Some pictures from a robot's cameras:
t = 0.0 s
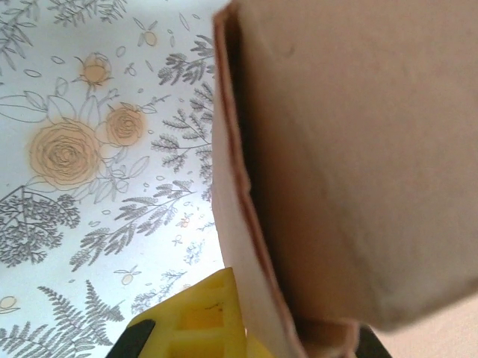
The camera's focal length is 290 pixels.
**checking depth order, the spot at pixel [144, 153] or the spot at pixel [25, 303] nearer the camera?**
the spot at pixel [25, 303]

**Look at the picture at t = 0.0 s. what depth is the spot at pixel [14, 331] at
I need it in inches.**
6.7 inches

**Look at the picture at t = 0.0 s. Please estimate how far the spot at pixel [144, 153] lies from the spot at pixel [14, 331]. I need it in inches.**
5.2 inches

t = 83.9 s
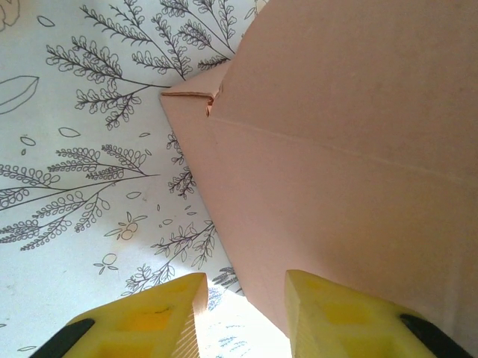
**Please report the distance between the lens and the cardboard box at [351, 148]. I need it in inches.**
2.6 inches

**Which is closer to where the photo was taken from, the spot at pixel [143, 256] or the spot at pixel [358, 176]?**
the spot at pixel [358, 176]

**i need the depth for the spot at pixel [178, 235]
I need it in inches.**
6.0 inches

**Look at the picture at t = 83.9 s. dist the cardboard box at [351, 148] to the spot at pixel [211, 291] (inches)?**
5.6 inches

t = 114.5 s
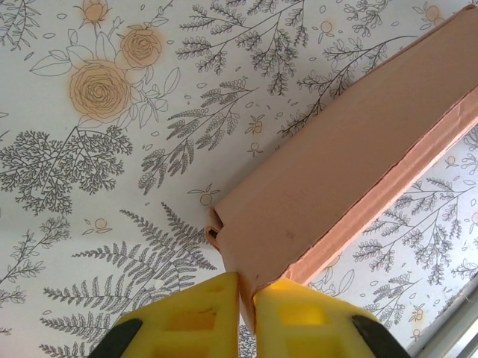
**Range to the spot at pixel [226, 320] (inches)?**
2.5 inches

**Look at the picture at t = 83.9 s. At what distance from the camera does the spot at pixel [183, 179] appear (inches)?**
5.8 inches

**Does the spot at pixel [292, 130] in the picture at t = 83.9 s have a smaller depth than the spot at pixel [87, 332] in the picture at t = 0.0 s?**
yes

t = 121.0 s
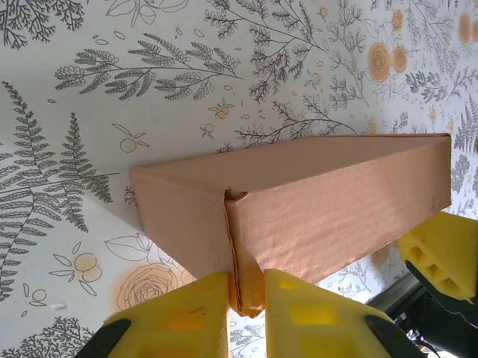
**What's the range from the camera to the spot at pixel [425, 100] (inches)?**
13.9 inches

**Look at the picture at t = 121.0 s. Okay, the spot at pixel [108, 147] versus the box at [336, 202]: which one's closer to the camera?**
the box at [336, 202]

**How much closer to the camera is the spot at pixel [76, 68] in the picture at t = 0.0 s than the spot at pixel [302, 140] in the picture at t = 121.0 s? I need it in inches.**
1.8 inches

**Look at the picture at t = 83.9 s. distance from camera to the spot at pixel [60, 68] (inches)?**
4.0 inches

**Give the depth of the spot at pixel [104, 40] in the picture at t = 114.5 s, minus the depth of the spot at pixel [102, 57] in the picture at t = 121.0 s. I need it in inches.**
1.9 inches

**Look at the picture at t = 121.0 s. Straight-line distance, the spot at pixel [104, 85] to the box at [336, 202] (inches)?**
5.1 inches

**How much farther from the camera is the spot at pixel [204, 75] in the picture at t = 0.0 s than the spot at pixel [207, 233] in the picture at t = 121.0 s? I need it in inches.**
5.8 inches

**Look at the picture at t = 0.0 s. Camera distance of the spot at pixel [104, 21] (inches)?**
7.1 inches

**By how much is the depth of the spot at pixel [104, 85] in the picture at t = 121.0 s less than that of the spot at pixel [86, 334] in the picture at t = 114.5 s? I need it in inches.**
1.8 inches

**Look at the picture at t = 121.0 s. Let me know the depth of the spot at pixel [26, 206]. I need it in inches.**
5.4 inches

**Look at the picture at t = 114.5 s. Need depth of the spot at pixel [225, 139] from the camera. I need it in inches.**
8.3 inches

